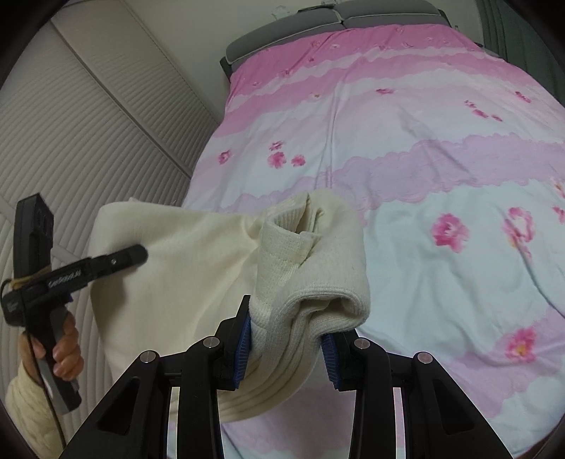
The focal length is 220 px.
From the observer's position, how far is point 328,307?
8.5 cm

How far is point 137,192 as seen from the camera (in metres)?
0.921

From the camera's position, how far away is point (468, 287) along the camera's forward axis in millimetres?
218

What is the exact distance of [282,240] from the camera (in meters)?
0.097

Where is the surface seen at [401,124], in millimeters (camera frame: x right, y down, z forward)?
(253, -260, 376)

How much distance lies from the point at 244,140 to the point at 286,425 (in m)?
0.724

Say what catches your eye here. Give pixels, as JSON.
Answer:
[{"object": "cloth", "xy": [176, 268]}, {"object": "bunched waistband", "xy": [311, 261]}]

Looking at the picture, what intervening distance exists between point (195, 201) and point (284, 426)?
55.8 cm

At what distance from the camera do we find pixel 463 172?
0.934 feet

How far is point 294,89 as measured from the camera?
2.268 feet

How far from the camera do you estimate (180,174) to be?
126.0 centimetres

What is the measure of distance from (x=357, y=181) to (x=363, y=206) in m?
0.055

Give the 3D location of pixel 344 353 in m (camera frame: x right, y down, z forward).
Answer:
(0.022, 0.042, 0.072)

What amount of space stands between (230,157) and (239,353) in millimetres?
641

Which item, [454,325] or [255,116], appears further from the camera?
[255,116]

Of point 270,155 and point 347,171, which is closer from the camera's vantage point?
point 347,171

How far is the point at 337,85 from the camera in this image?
544 millimetres
